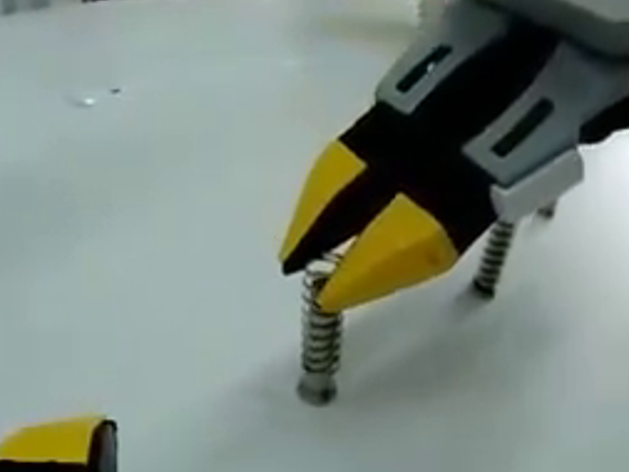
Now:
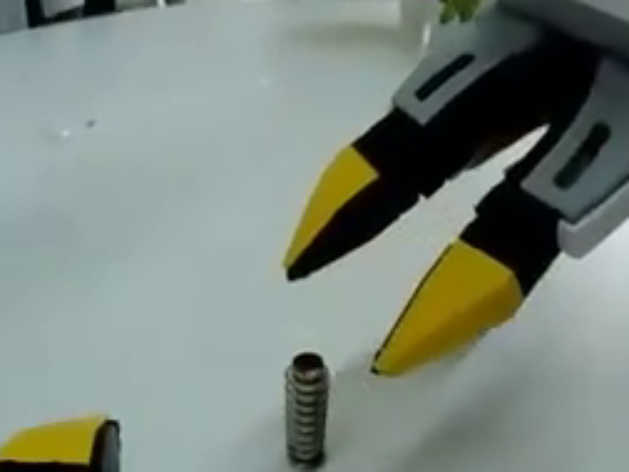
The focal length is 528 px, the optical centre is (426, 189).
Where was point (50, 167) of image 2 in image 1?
[69, 131]
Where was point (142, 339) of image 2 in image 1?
[151, 286]
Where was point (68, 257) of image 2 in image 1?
[82, 210]
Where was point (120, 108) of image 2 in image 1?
[139, 82]
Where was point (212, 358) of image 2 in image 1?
[219, 307]
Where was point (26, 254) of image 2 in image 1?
[41, 206]
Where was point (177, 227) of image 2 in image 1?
[191, 189]
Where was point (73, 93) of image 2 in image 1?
[93, 66]
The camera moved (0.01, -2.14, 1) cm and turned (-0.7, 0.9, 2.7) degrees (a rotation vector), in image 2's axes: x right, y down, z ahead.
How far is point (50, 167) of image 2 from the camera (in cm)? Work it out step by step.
Match in image 1: (69, 131)
Lens distortion: too large to triangulate
Depth by eye ≈ 35.9 cm
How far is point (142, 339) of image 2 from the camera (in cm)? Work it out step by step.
Match in image 1: (151, 286)
Lens distortion: too large to triangulate
Depth by eye ≈ 22.9 cm
